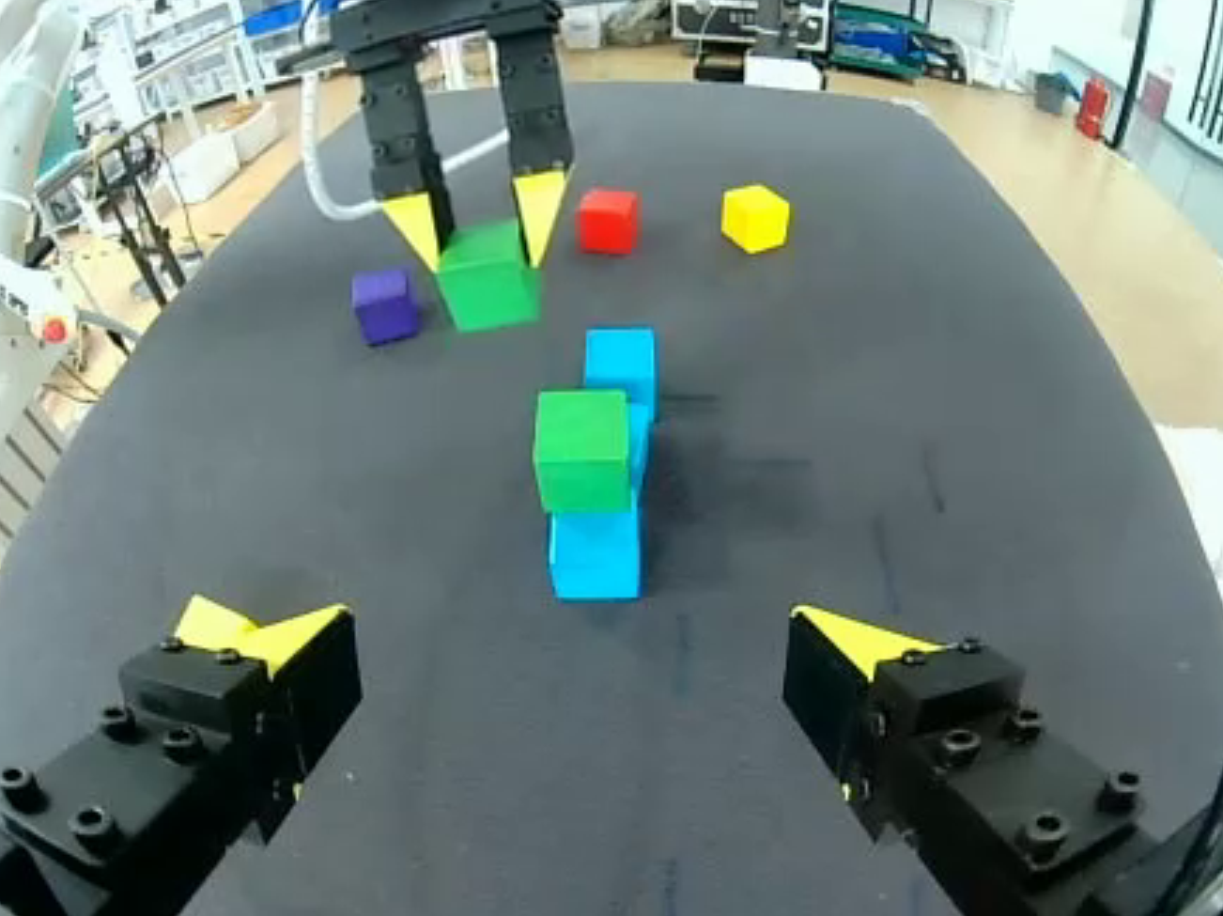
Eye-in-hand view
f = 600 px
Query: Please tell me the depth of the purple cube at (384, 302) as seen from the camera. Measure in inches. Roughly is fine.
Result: approx. 12 inches
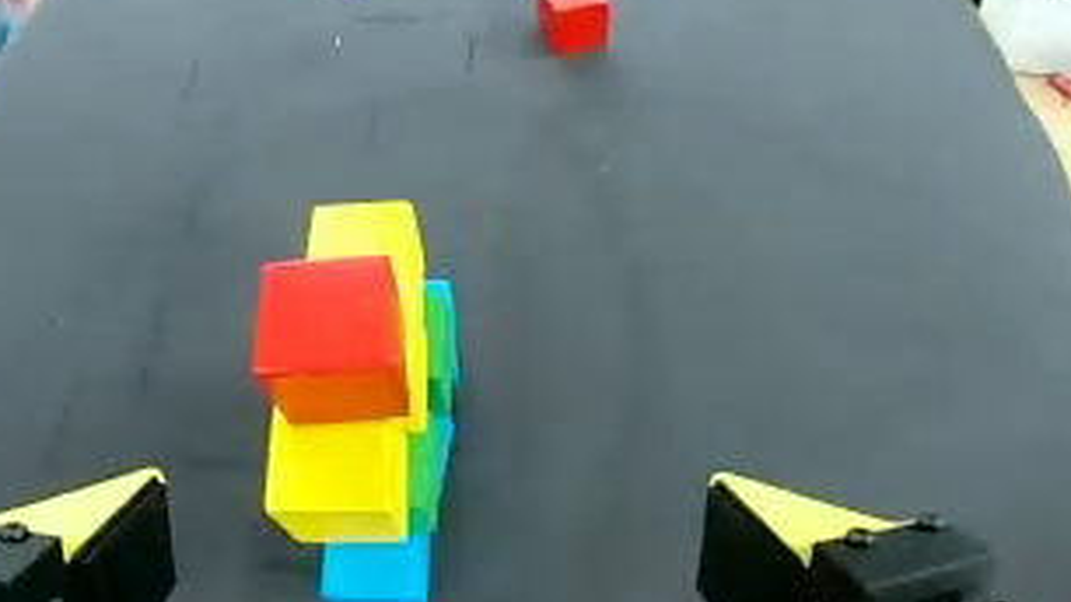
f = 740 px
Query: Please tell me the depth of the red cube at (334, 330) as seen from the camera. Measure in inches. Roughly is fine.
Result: approx. 6 inches
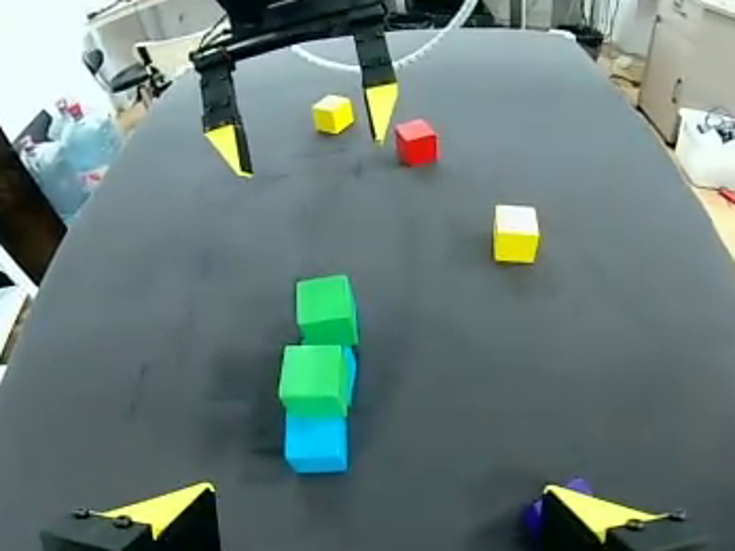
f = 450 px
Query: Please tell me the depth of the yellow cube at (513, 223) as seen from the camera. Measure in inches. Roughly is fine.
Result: approx. 12 inches
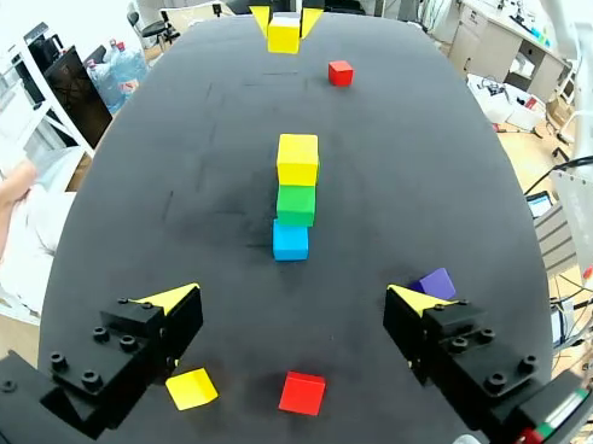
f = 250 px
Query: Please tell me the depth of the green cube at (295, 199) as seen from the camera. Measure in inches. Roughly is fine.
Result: approx. 8 inches
